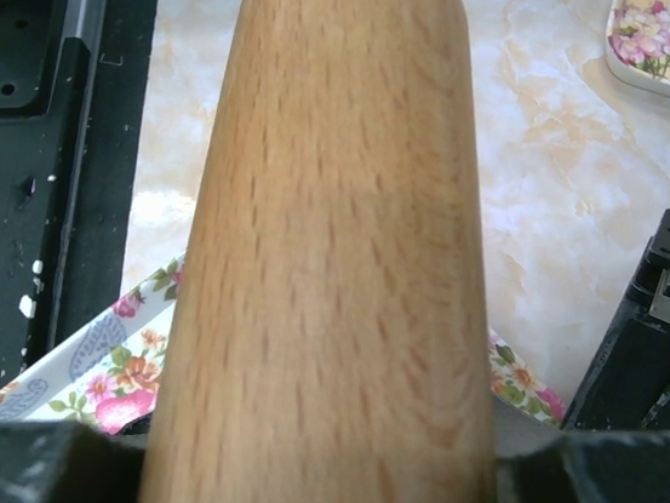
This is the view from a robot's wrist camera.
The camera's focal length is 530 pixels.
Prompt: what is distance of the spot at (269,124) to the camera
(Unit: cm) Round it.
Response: 8cm

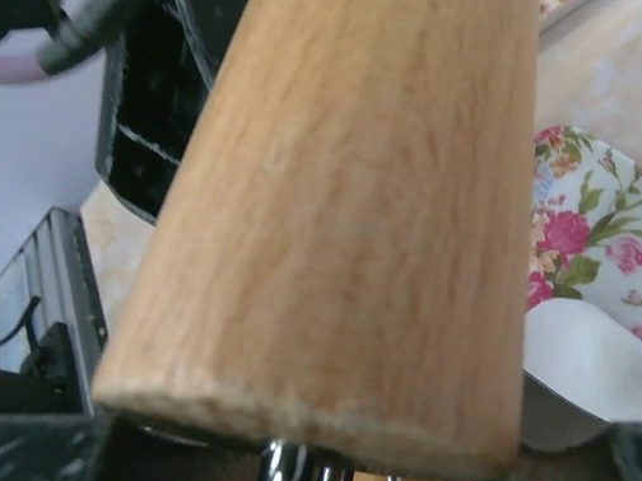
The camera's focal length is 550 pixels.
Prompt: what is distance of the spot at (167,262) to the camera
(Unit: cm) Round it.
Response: 8cm

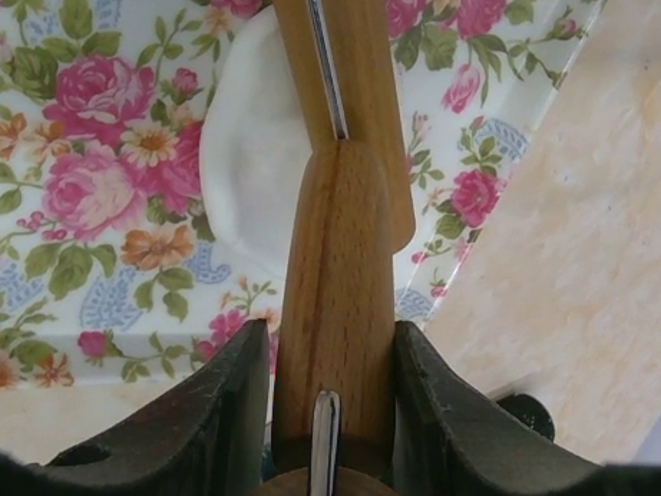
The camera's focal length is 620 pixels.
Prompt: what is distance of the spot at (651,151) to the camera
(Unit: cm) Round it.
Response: 34cm

